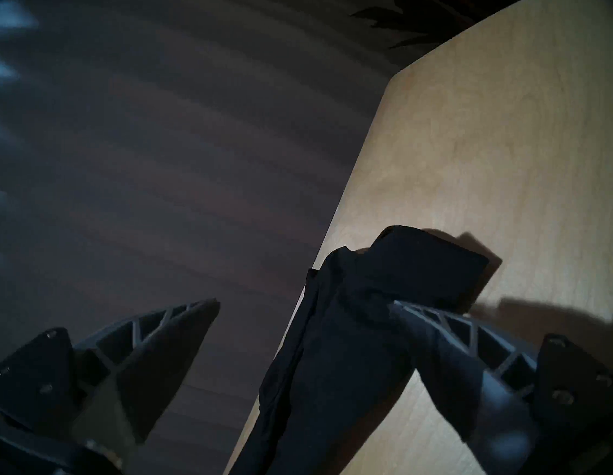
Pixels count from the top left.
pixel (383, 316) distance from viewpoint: 21 cm
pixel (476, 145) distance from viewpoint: 20 cm
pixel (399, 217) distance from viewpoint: 27 cm
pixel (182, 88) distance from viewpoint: 79 cm
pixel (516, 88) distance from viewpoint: 17 cm
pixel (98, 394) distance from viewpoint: 5 cm
